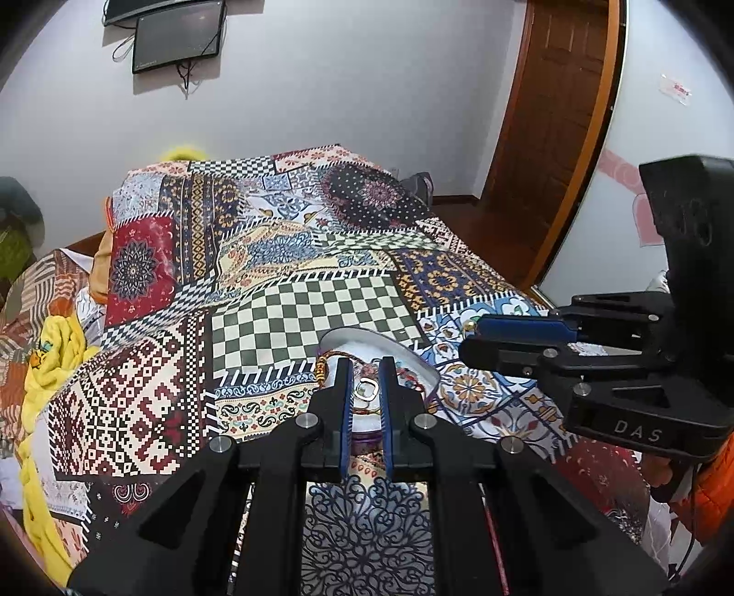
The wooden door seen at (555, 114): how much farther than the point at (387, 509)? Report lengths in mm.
1073 mm
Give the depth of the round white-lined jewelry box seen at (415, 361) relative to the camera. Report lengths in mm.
224 mm
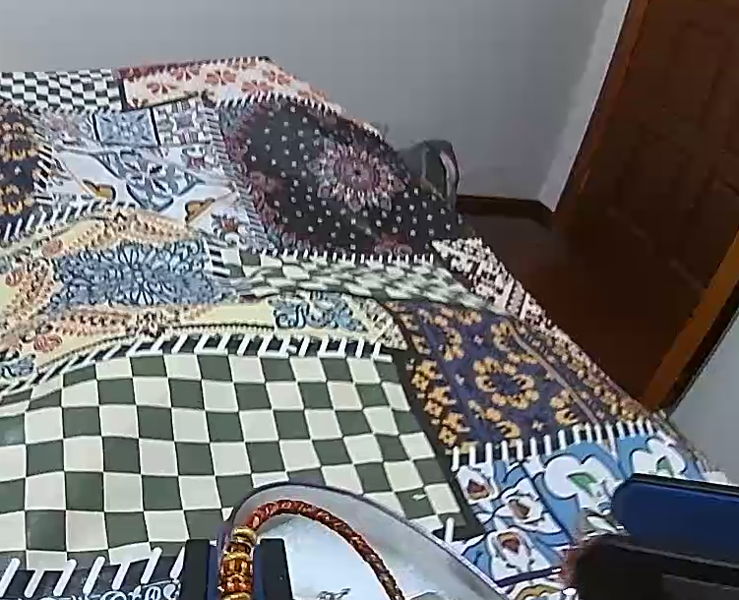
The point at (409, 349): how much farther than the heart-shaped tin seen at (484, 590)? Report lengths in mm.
147 mm
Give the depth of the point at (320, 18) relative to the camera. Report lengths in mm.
1441 mm
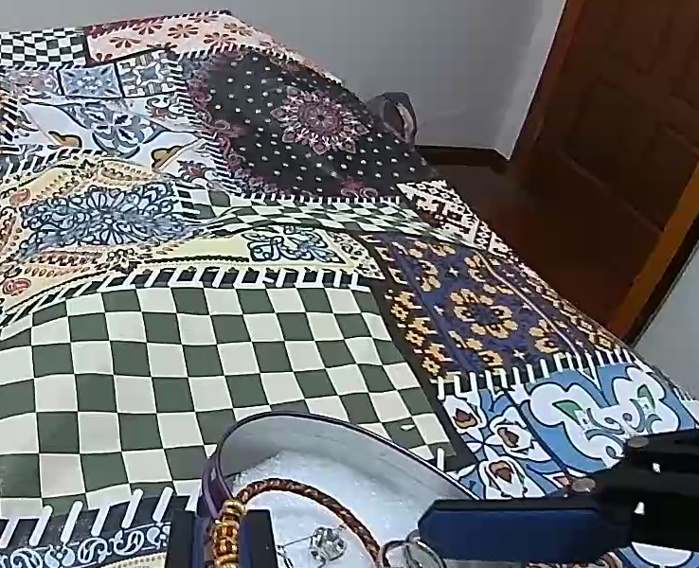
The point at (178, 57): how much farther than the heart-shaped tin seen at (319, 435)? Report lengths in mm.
460 mm
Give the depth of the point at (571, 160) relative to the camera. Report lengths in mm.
1942 mm
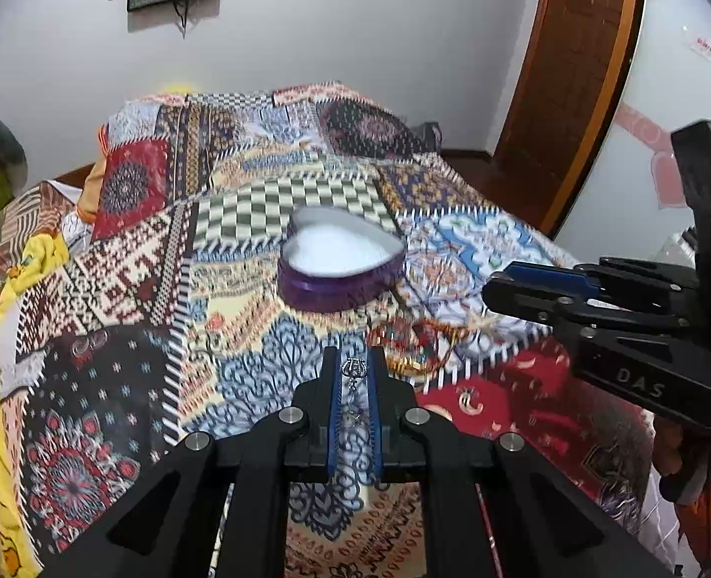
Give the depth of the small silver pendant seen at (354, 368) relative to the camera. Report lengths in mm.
183 mm
